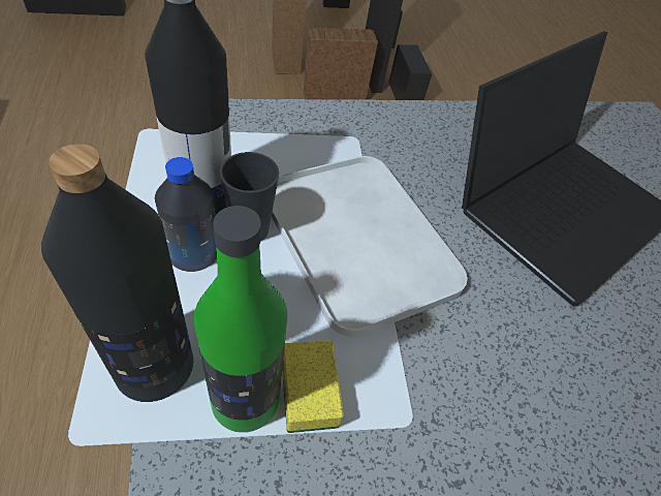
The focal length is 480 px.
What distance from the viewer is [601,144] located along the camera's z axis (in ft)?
3.062

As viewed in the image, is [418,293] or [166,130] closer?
[166,130]

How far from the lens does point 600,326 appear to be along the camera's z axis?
665mm

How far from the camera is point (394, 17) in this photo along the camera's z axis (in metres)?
2.243

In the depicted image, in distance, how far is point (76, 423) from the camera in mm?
504

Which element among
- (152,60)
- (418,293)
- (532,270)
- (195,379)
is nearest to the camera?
(152,60)

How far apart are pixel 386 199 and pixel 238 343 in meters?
0.449

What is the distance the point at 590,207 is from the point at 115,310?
740mm

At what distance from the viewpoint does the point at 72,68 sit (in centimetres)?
237.8

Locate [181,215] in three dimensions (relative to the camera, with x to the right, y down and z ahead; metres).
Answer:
(-0.171, -0.037, 0.552)

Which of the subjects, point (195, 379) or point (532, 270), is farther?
point (532, 270)

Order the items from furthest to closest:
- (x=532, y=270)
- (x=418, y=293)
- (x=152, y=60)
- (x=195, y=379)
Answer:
(x=532, y=270)
(x=418, y=293)
(x=195, y=379)
(x=152, y=60)

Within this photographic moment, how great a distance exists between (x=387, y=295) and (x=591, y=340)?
11.07 inches

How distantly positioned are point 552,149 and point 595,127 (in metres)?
0.189

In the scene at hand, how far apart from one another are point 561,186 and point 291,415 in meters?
0.608

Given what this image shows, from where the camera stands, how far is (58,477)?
4.200ft

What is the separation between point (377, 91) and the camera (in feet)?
8.379

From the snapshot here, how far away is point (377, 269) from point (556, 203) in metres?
0.344

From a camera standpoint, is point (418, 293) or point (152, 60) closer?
point (152, 60)

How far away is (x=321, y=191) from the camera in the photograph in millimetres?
754

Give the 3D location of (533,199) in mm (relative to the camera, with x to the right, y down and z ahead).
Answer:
(334, -79, 791)

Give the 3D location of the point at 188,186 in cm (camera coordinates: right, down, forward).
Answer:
(-16.1, -7.0, 54.5)

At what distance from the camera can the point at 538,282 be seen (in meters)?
0.700
